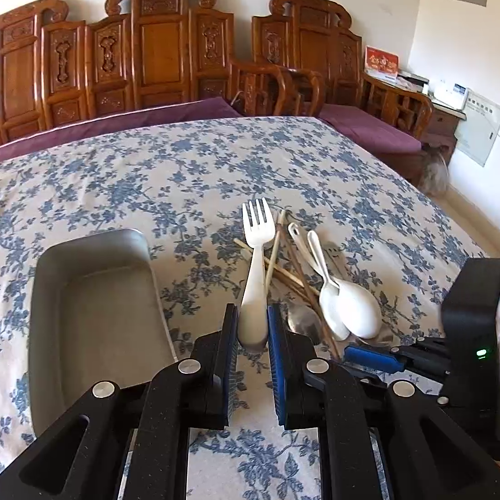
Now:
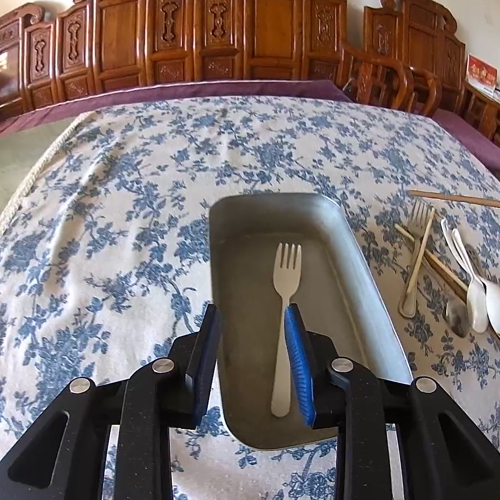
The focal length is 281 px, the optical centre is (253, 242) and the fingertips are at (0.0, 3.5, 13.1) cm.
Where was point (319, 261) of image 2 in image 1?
[145, 291]
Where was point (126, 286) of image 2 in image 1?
out of view
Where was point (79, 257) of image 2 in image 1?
out of view
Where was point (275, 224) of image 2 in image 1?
[106, 261]
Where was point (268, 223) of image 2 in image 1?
[100, 261]
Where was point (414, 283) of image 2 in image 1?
[248, 297]
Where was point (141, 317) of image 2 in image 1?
[8, 357]
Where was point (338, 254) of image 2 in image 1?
[155, 282]
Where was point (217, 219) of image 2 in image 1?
[48, 267]
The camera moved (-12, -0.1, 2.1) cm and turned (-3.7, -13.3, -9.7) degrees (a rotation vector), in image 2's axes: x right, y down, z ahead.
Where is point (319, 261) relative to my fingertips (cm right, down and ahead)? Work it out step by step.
Same point in image 1: (145, 291)
Lens distortion: too large to triangulate
Estimated depth ≈ 27.4 cm
Right of the camera ≈ 6.6 cm
Down from the camera ≈ 1.9 cm
Offset = (right, down, depth) - fingertips = (6.6, 1.9, 27.4) - (0.0, 3.5, 13.1) = (6.6, -1.6, 14.3) cm
Between the fingers? no
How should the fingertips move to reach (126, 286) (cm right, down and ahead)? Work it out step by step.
Same point in image 1: out of view, so can't triangulate
Estimated depth ≈ 24.5 cm
Right of the camera ≈ -12.1 cm
Down from the camera ≈ 4.2 cm
Offset = (right, down, depth) - fingertips = (-12.1, 4.2, 24.5) - (0.0, 3.5, 13.1) = (-12.1, 0.7, 11.4) cm
Between the fingers? no
